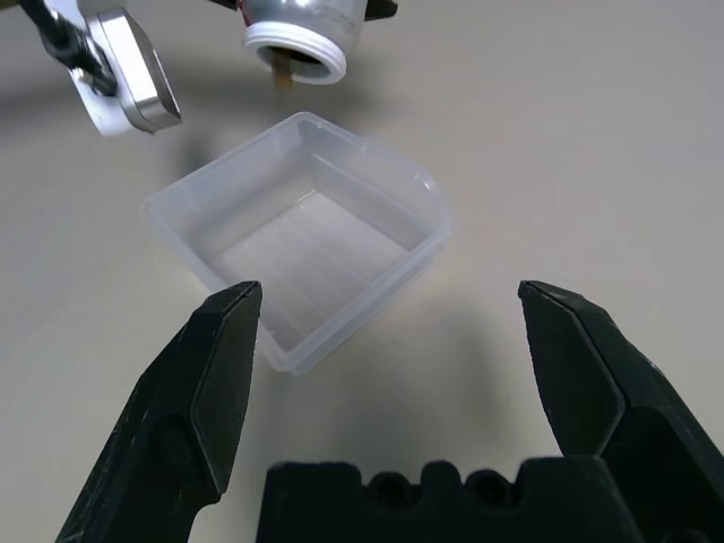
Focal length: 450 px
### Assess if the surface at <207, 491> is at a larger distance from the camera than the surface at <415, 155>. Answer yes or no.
No.

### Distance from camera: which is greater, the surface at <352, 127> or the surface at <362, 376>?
The surface at <352, 127> is deeper.

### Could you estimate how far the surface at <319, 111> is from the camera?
Close to 32.8 cm.

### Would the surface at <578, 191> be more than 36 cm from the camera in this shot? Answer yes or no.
No.

